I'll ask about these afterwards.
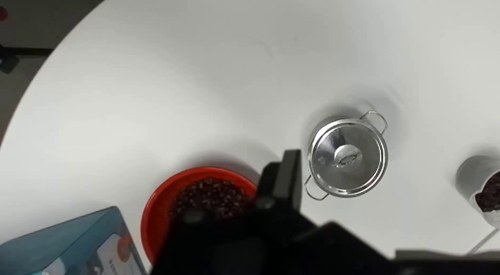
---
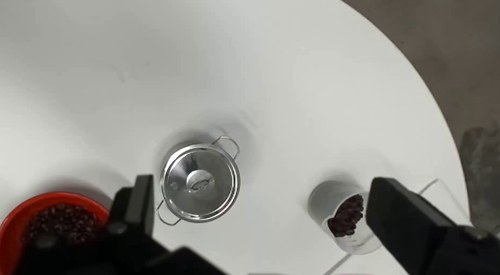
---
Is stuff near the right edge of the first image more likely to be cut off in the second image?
No

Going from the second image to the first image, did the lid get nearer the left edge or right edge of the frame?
Right edge

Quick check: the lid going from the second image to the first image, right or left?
Right

